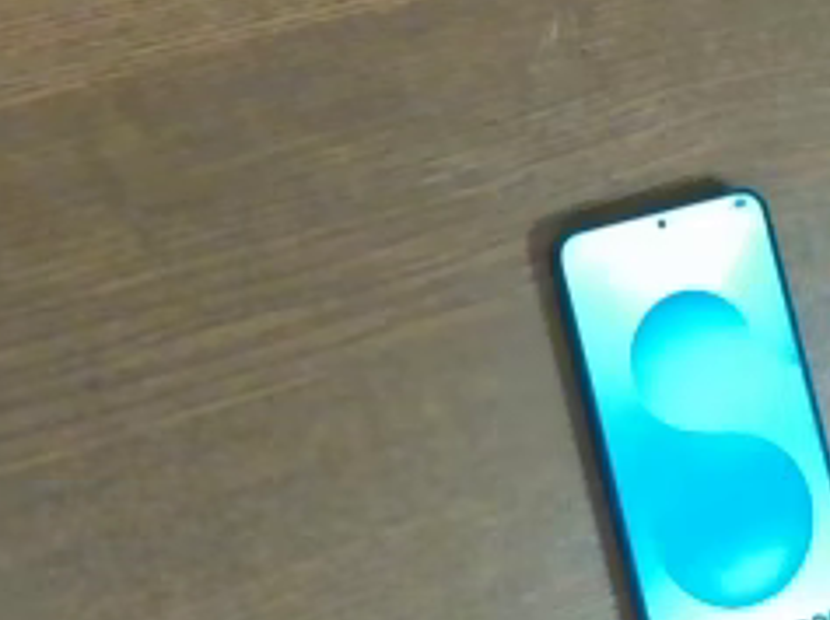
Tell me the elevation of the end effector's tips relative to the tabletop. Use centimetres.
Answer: 26.2 cm
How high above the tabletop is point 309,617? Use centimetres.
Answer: 0.0 cm
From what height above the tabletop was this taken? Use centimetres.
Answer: 35.8 cm
